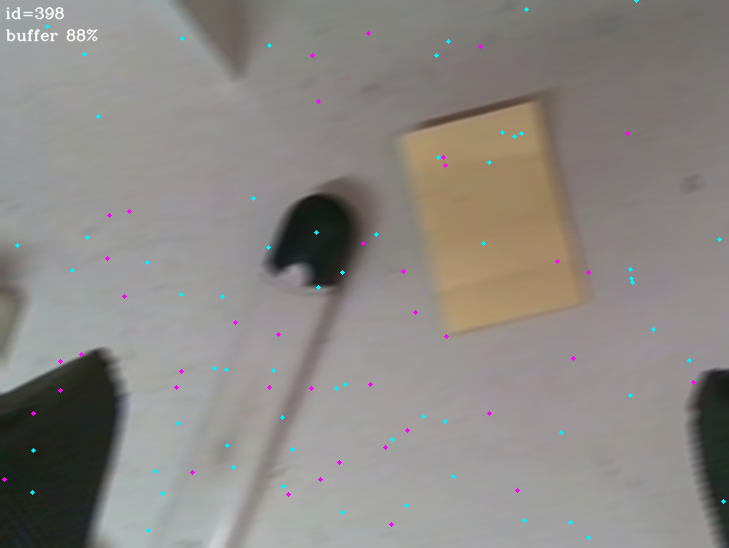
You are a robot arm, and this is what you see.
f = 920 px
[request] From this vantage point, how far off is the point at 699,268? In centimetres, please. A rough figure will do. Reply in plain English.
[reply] The depth is 32 centimeters.
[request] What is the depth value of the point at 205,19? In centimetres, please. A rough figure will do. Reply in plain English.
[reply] 34 centimeters.
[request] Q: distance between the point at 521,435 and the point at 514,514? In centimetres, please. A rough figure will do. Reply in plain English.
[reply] 3 centimeters
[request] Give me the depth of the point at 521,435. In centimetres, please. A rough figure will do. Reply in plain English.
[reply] Depth: 32 centimeters.
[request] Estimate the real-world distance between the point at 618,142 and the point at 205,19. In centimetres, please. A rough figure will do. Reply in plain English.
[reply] I'd say 16 centimeters.
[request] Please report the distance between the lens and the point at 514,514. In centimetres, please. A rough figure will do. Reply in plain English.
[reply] Looks like 31 centimeters.
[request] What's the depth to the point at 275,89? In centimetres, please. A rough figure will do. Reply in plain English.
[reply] Somewhere near 37 centimeters.
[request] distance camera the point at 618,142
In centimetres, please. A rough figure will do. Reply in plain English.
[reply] The depth is 33 centimeters.
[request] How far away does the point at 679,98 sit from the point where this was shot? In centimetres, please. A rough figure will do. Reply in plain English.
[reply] 33 centimeters or so.
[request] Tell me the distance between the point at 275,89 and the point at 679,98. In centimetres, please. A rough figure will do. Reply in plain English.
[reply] Approximately 16 centimeters.
